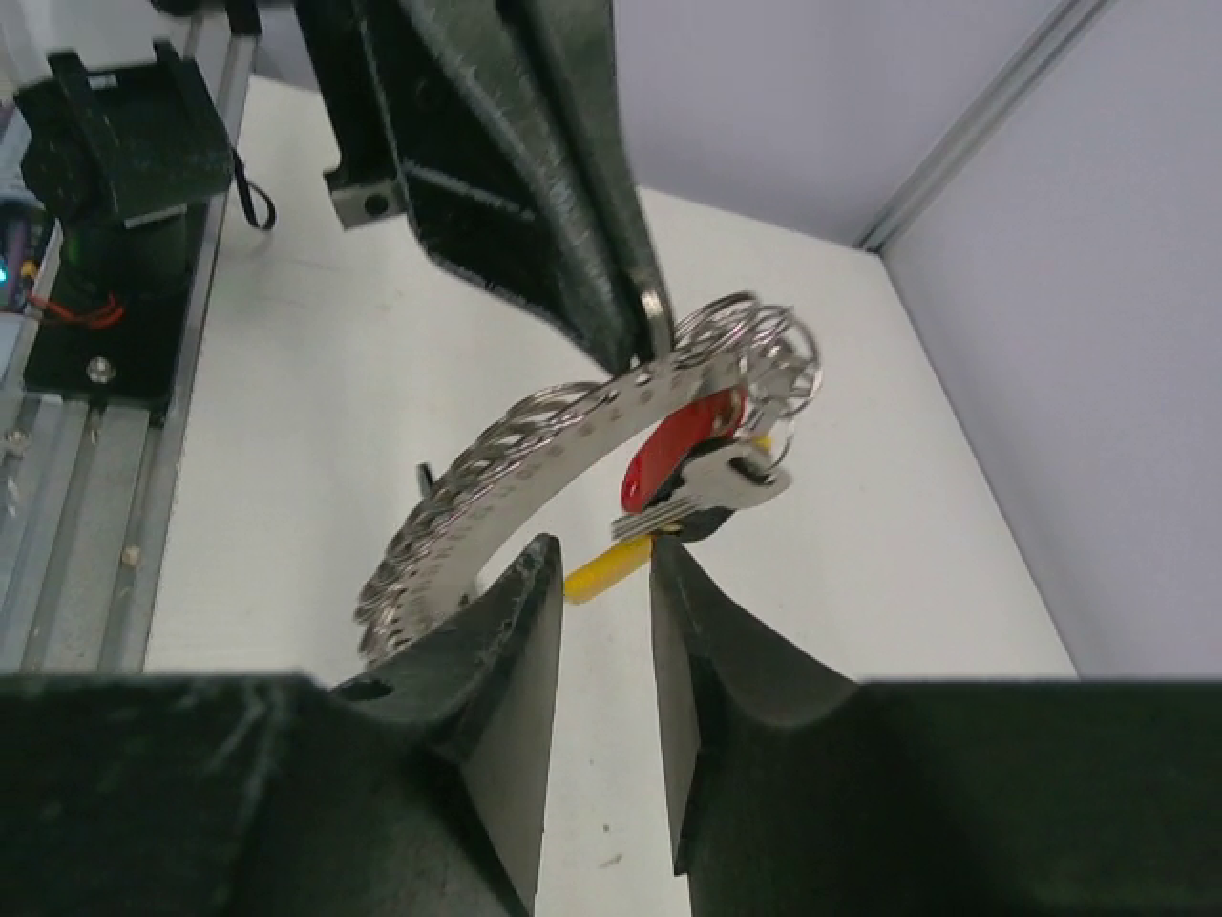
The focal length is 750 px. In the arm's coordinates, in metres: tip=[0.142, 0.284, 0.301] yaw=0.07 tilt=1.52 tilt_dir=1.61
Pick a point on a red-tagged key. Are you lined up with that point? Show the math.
Red-tagged key: pixel (715, 415)
Spot straight below the gripper: (374, 815)
Gap right in the image ≈ 0.017 m
Gap up in the image ≈ 0.026 m
Image right, in the arm's axes = (cos(yaw), sin(yaw)) = (cos(0.07), sin(0.07)) = (0.998, 0.070)
Image up, in the arm's axes = (-sin(yaw), cos(yaw)) = (-0.070, 0.998)
Move = gap right × image right + gap up × image up = 0.017 × (0.998, 0.070) + 0.026 × (-0.070, 0.998) = (0.015, 0.027) m
Target = tip + move = (0.142, 0.284) + (0.015, 0.027) = (0.157, 0.311) m
Distance to move = √(0.015² + 0.027²) = 0.031 m
Lined up (within 0.02 m)? 0.031 ≥ 0.02, so no
